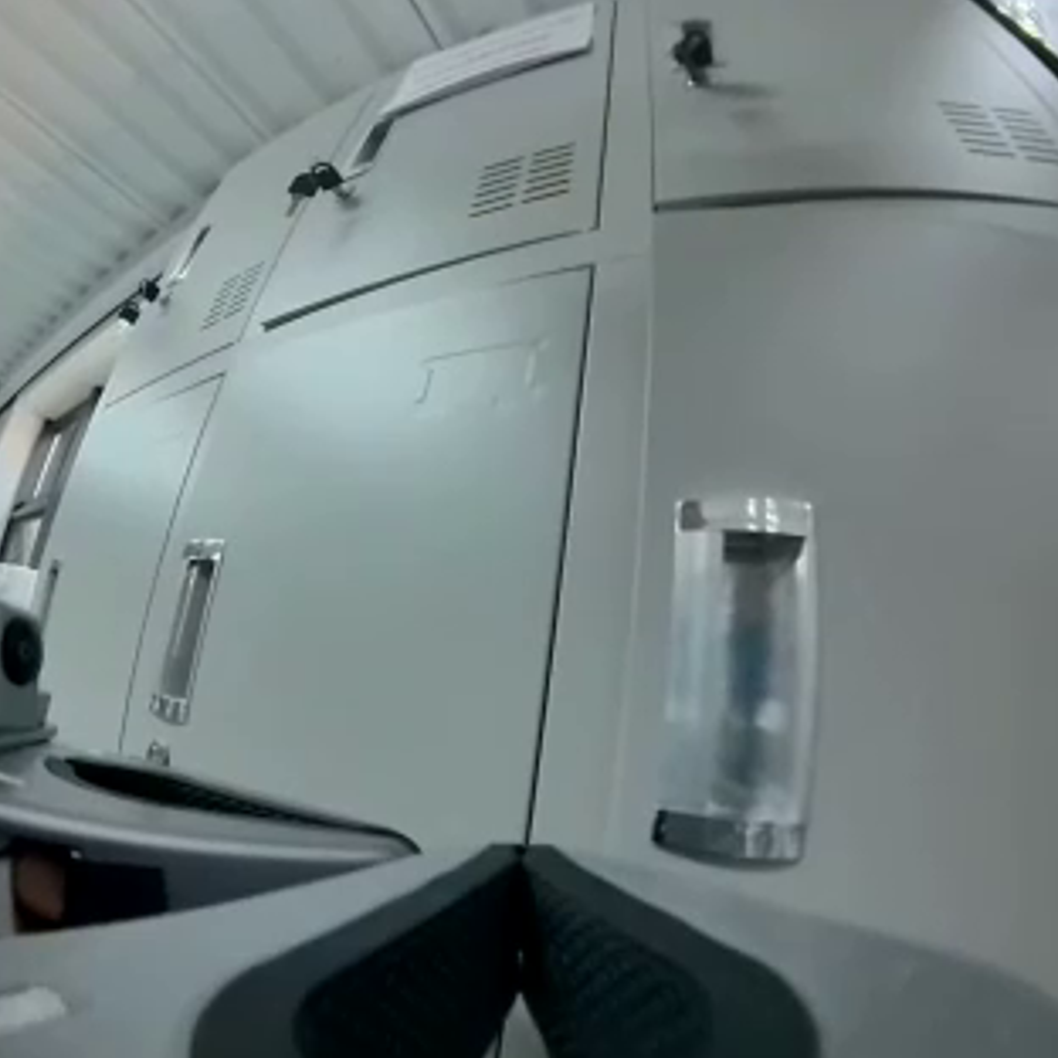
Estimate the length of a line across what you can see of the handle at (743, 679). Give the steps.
True size ≈ 4.7 cm
Edge pixels: (669, 674), (814, 684)
Size in pixels = √((814 - 669)² + (684 - 674)²) = 145 px
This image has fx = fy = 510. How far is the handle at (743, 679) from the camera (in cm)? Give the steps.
Depth = focal length · true size / size in pixels = 510 · 4.7 / 145 = 16.5 cm
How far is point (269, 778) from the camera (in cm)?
22.0
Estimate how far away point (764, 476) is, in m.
0.17
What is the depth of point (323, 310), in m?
0.32
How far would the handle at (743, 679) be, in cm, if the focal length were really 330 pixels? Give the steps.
Depth = focal length · true size / size in pixels = 330 · 4.7 / 145 = 10.7 cm
